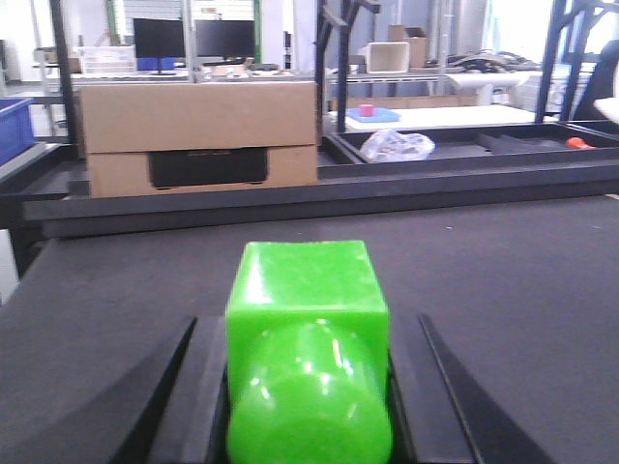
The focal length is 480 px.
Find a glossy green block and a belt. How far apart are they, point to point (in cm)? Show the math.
Glossy green block: at (304, 280), depth ≈ 10.3 cm
Belt: at (503, 260), depth ≈ 83.2 cm
Offset in the image plane ≈ 36.1 cm
Depth offset = 83.2 - 10.3 = 72.9 cm
Total distance = √(offset in the image plane² + depth offset²) = √(36.1² + 72.9²) = 81.3 cm
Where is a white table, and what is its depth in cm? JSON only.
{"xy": [455, 116], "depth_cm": 239.6}
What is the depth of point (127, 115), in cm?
89.3
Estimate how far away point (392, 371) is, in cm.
9.2
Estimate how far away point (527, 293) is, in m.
0.729
